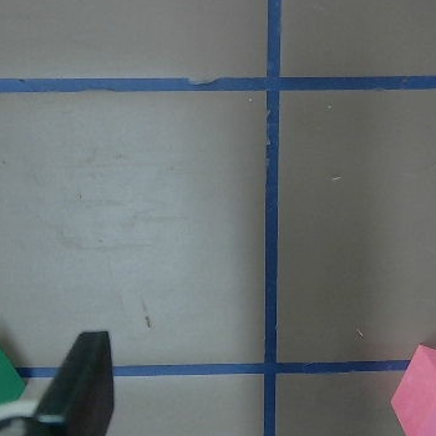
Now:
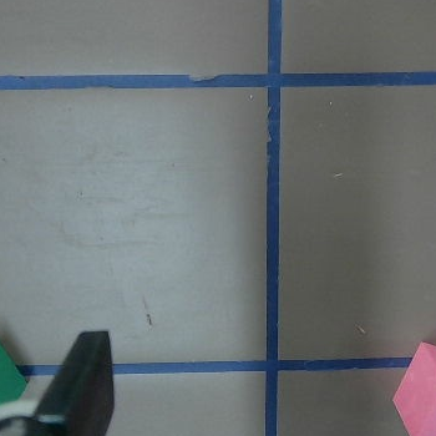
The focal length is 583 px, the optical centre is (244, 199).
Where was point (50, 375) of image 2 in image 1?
[49, 377]
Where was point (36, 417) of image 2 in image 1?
on the gripper
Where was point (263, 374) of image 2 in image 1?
[261, 377]
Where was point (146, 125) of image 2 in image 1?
[145, 128]
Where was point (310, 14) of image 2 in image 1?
[309, 18]
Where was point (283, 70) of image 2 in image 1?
[282, 73]
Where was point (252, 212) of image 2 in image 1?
[251, 215]
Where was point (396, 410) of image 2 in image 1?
[394, 413]
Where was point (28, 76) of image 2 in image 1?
[27, 79]
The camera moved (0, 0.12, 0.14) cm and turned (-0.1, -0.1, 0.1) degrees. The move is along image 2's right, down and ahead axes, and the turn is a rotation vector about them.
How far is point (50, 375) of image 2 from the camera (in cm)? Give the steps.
Match in image 1: (49, 377)
Lens distortion: small
Without the rotation = (49, 377) rotated by (0.1, 0.1, -0.1) degrees = (51, 376)
Disparity in x = 51 - 50 = 1 px, too small to triangulate
Depth by eye ≈ 49.1 cm
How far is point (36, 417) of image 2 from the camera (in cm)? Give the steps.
Match in image 1: it moves with the camera, so can't triangulate
Depth by eye ≈ 10.7 cm
